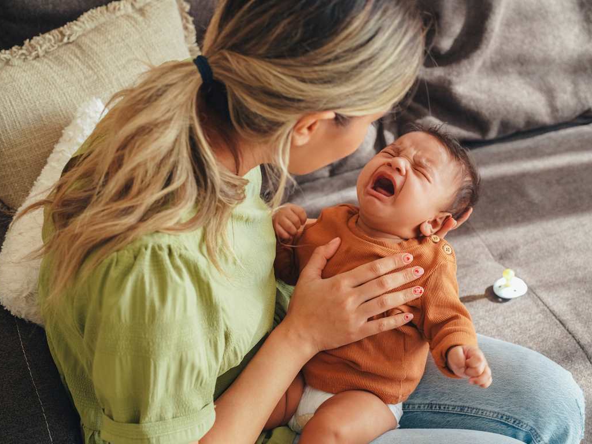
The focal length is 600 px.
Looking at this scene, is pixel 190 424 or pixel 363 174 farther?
pixel 363 174

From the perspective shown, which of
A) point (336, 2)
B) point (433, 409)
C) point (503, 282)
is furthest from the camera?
point (503, 282)

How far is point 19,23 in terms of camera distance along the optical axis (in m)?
1.29

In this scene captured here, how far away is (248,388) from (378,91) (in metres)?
0.49

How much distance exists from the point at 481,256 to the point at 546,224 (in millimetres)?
240

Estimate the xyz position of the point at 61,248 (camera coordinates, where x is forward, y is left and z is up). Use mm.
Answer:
(813, 315, -36)

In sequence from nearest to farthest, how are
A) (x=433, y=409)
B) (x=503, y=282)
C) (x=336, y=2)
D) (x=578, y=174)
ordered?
(x=336, y=2), (x=433, y=409), (x=503, y=282), (x=578, y=174)

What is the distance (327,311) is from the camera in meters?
1.00

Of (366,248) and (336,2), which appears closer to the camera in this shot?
(336,2)

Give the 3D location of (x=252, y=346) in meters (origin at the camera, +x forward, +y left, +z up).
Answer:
(0.95, 0.07, -0.20)

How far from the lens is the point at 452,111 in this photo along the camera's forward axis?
1779 mm

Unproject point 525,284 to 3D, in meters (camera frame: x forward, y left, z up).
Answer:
(1.44, -0.56, -0.15)

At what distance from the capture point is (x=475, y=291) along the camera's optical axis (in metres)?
1.43

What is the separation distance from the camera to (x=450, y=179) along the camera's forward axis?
117cm

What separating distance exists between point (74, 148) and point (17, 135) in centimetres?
12

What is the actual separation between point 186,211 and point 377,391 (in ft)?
1.57

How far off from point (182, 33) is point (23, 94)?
38 cm

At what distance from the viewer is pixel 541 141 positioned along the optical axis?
1.90m

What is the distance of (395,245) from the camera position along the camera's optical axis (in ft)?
3.70

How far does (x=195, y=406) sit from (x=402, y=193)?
0.55 metres

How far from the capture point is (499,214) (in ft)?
5.37

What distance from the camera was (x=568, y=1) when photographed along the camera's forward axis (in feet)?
5.94

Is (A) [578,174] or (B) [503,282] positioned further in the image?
(A) [578,174]
